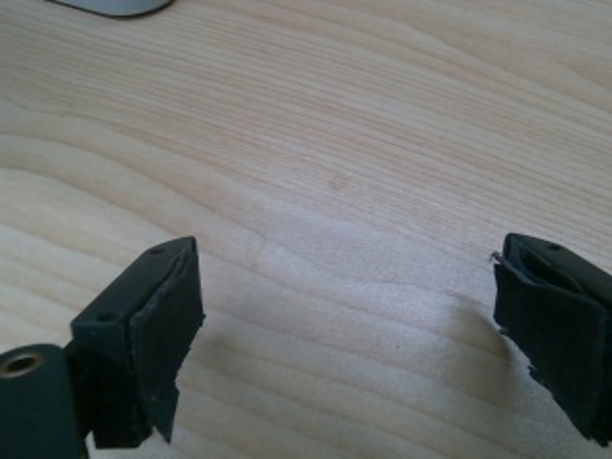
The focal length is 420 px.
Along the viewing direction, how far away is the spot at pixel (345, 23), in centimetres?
Around 17.0 cm.
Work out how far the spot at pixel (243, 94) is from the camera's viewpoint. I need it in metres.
I'd say 0.151 m.
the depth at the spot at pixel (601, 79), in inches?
I'd estimate 5.8 in.
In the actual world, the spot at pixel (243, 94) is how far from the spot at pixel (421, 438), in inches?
Somewhere around 4.8 in.
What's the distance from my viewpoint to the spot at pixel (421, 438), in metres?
Close to 0.093 m.
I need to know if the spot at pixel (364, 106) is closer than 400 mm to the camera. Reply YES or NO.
YES
